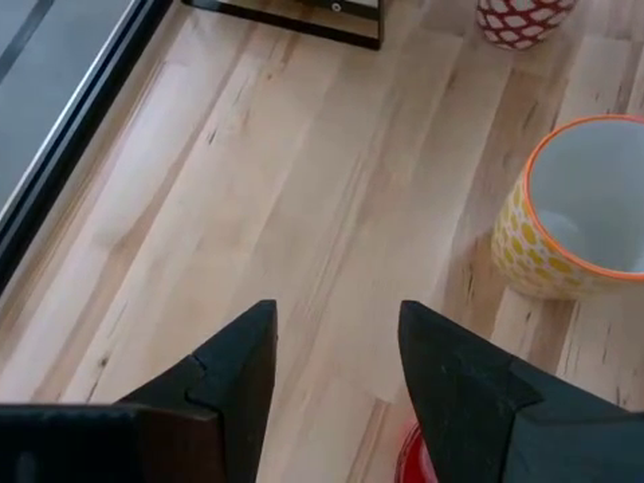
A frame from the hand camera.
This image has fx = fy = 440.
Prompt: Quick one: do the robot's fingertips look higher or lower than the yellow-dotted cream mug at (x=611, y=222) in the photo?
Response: Lower.

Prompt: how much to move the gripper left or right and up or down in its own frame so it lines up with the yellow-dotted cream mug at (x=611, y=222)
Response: 17.8 centimetres right and 2.1 centimetres down.

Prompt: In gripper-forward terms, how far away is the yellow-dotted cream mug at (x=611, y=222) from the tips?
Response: 15.8 centimetres.

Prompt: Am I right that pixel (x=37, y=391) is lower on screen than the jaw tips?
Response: Yes.

